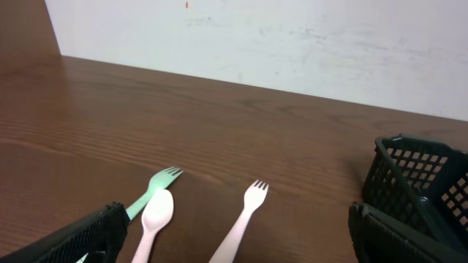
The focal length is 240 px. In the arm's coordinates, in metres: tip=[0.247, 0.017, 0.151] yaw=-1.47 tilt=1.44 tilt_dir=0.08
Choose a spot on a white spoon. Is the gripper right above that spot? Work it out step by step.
White spoon: at (158, 212)
Where the gripper would land: below the image
Offset right in the image ≈ -0.068 m
Offset up in the image ≈ 0.112 m
Image right, in the arm's axes = (cos(yaw), sin(yaw)) = (cos(-1.47), sin(-1.47)) = (0.101, -0.995)
Image up, in the arm's axes = (-sin(yaw), cos(yaw)) = (0.995, 0.101)
Move = offset right × image right + offset up × image up = -0.068 × (0.101, -0.995) + 0.112 × (0.995, 0.101) = (0.105, 0.079) m
Target = tip + move = (0.247, 0.017) + (0.105, 0.079) = (0.352, 0.096) m
Distance to move = √(0.105² + 0.079²) = 0.131 m
Lined up (within 0.02 m)? 0.131 ≥ 0.02, so no
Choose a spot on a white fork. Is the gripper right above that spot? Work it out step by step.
White fork: at (256, 193)
Where the gripper would land: below the image
Offset right in the image ≈ 0.047 m
Offset up in the image ≈ 0.152 m
Image right, in the arm's axes = (cos(yaw), sin(yaw)) = (cos(-1.47), sin(-1.47)) = (0.101, -0.995)
Image up, in the arm's axes = (-sin(yaw), cos(yaw)) = (0.995, 0.101)
Move = offset right × image right + offset up × image up = 0.047 × (0.101, -0.995) + 0.152 × (0.995, 0.101) = (0.156, -0.031) m
Target = tip + move = (0.247, 0.017) + (0.156, -0.031) = (0.403, -0.014) m
Distance to move = √(0.156² + (-0.031)²) = 0.159 m
Lined up (within 0.02 m)? 0.159 ≥ 0.02, so no
